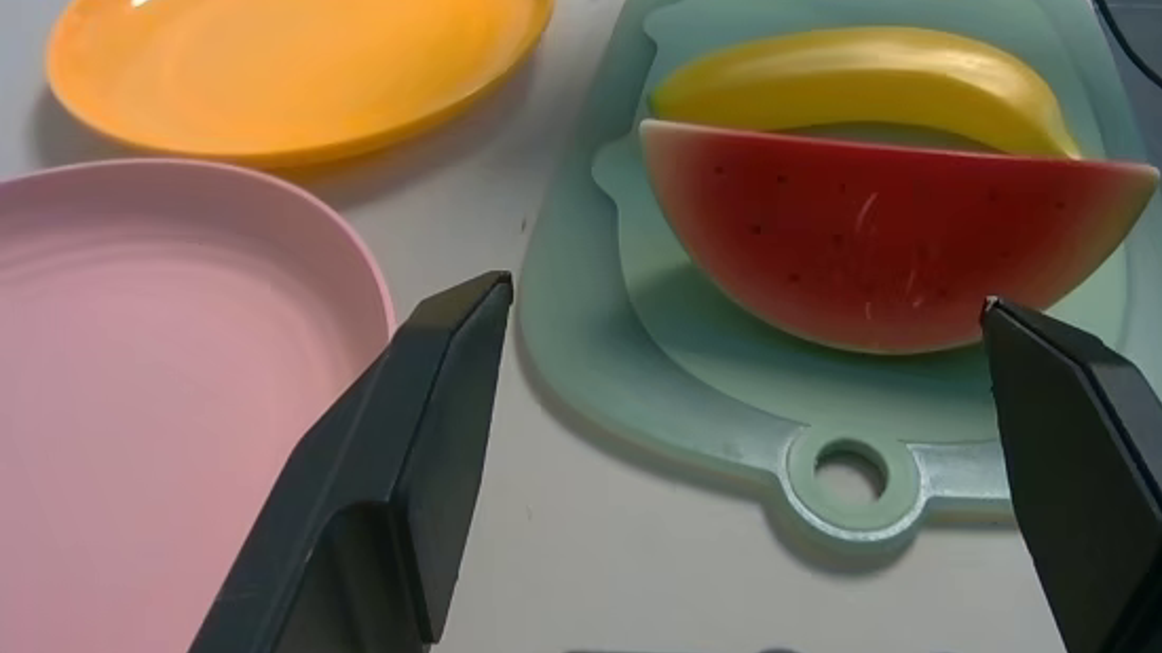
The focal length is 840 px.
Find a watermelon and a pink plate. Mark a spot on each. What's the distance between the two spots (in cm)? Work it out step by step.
Watermelon: pixel (871, 248), depth ≈ 21.5 cm
Pink plate: pixel (191, 305), depth ≈ 25.4 cm
Difference in the image plane ≈ 19.9 cm
Depth difference = 25.4 - 21.5 = 3.9 cm
Distance = √(difference in the image plane² + depth difference²) = √(19.9² + 3.9²) = 20.3 cm
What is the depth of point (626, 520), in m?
0.21
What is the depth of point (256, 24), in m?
0.37
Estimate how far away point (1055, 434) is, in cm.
10.2
